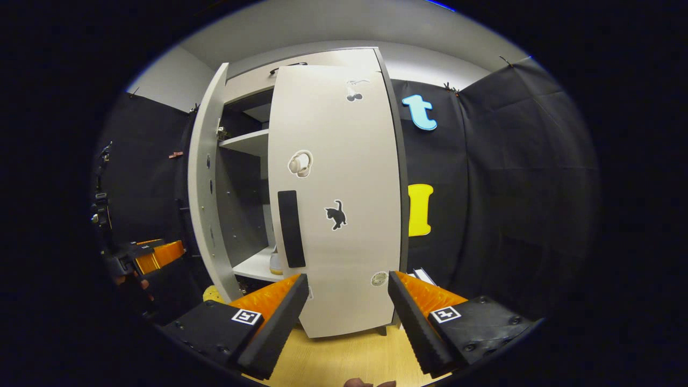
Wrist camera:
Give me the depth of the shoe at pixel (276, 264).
43.4 cm
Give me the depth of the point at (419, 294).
9.1 cm
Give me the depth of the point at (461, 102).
84.9 cm
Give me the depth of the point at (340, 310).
34.0 cm
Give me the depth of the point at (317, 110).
31.1 cm
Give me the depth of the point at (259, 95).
38.4 cm
